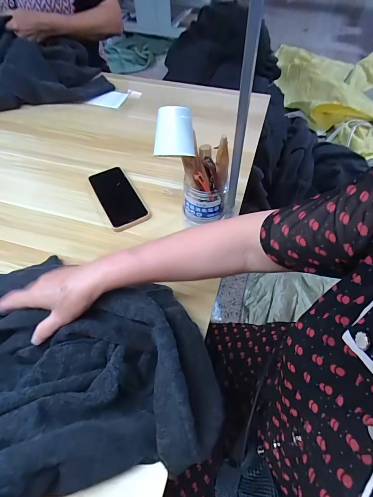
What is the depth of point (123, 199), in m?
0.568
